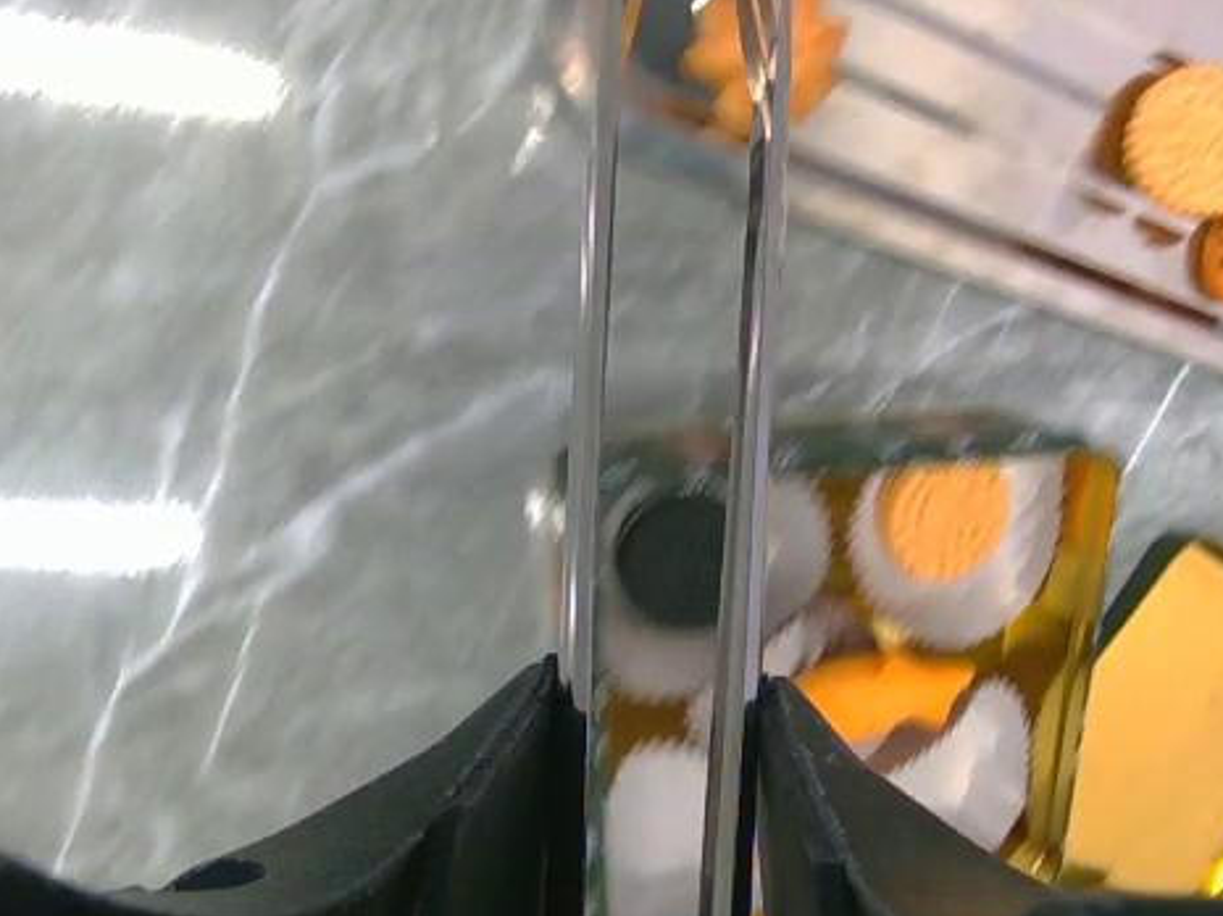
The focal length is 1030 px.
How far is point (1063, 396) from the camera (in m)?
0.365
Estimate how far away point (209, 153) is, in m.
0.254
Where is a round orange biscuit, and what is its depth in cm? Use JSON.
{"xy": [1198, 153], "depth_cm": 32.5}
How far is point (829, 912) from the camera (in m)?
0.071
